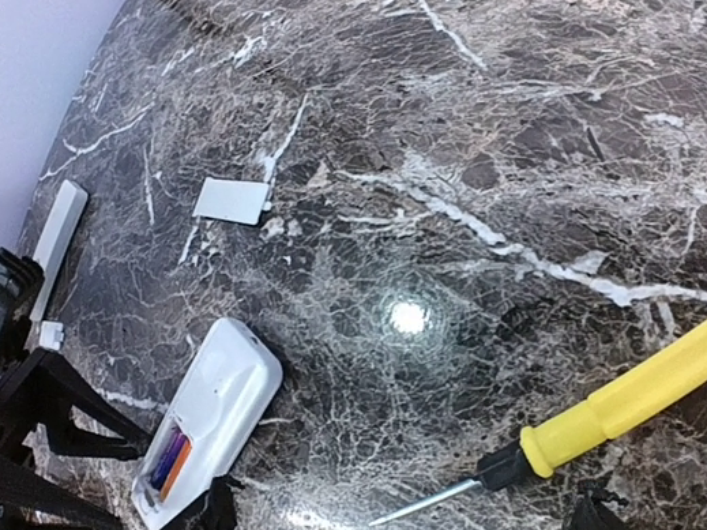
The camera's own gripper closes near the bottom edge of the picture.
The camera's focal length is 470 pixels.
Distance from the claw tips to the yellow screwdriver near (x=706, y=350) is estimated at 10 centimetres.
